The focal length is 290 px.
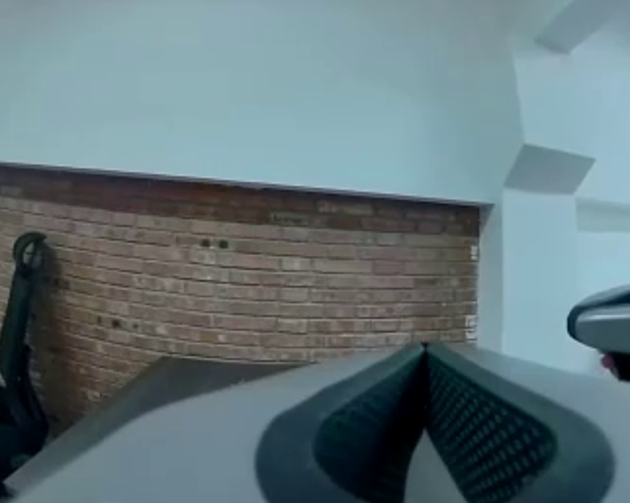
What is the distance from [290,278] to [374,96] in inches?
30.87

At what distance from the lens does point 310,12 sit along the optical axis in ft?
3.420

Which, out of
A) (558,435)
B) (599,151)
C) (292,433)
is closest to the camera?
(558,435)

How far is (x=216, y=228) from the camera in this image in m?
1.203

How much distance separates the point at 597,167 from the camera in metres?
1.015

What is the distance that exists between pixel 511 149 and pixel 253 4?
4.109 ft

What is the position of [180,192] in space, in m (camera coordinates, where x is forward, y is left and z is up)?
(1.205, 0.544, 0.217)

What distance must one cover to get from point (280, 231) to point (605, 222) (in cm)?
169.4

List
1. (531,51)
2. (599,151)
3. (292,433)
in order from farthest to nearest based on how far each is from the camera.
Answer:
(599,151) > (531,51) > (292,433)

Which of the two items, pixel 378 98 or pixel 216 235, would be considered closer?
pixel 378 98

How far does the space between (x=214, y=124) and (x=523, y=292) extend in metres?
1.352

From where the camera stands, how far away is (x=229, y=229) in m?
1.201

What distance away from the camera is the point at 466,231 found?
1170 millimetres

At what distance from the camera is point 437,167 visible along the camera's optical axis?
3.390 feet

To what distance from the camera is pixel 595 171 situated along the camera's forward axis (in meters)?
1.017

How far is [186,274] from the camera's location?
1.210 meters

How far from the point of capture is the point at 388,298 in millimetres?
1186

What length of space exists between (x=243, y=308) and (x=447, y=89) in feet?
3.999

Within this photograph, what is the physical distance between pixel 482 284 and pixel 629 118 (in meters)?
1.486

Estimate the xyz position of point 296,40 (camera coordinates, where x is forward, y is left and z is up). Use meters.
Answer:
(1.045, 0.128, 0.837)

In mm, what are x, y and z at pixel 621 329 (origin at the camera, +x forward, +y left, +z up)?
(124, -188, -63)

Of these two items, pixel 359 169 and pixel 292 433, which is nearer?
pixel 292 433
